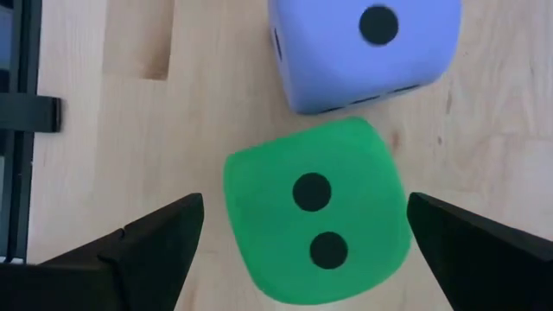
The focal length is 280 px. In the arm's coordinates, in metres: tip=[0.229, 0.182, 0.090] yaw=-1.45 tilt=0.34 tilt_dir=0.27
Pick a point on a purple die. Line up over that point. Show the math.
Purple die: pixel (364, 48)
Going straight down, the gripper lands at: (306, 201)
Offset right in the image ≈ 0.025 m
Offset up in the image ≈ 0.065 m
Image right, in the arm's axes = (cos(yaw), sin(yaw)) = (cos(-1.45), sin(-1.45)) = (0.121, -0.993)
Image up, in the arm's axes = (-sin(yaw), cos(yaw)) = (0.993, 0.121)
Move = offset right × image right + offset up × image up = 0.025 × (0.121, -0.993) + 0.065 × (0.993, 0.121) = (0.068, -0.017) m
Goal = tip + move = (0.229, 0.182) + (0.068, -0.017) = (0.297, 0.165) m
Length of the move = √(0.068² + (-0.017)²) = 0.070 m
Lined up before moving (within 0.02 m)? 0.070 ≥ 0.02, so no
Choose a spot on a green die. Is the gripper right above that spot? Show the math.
Green die: pixel (317, 203)
Going straight down, the gripper lands at: (306, 201)
Offset right in the image ≈ 0.005 m
Offset up in the image ≈ -0.001 m
Image right, in the arm's axes = (cos(yaw), sin(yaw)) = (cos(-1.45), sin(-1.45)) = (0.121, -0.993)
Image up, in the arm's axes = (-sin(yaw), cos(yaw)) = (0.993, 0.121)
Move = offset right × image right + offset up × image up = 0.005 × (0.121, -0.993) + (-0.001) × (0.993, 0.121) = (0.000, -0.005) m
Goal = tip + move = (0.229, 0.182) + (0.000, -0.005) = (0.229, 0.177) m
Length of the move = √(0.000² + (-0.005)²) = 0.005 m
Lined up (within 0.02 m)? 0.005 < 0.02, so yes
